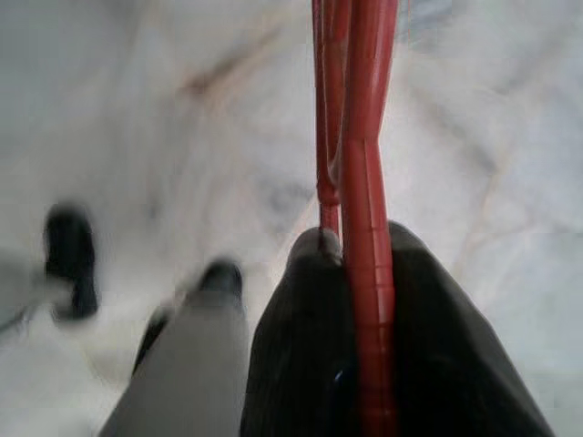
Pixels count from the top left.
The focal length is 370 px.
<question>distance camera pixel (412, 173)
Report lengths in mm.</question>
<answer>638 mm</answer>
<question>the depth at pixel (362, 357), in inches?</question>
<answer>2 in</answer>
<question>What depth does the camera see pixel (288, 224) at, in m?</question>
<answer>0.62 m</answer>
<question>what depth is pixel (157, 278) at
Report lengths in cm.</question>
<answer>61 cm</answer>
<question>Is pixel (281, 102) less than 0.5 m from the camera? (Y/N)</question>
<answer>N</answer>
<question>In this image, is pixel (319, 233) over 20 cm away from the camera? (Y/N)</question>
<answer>N</answer>
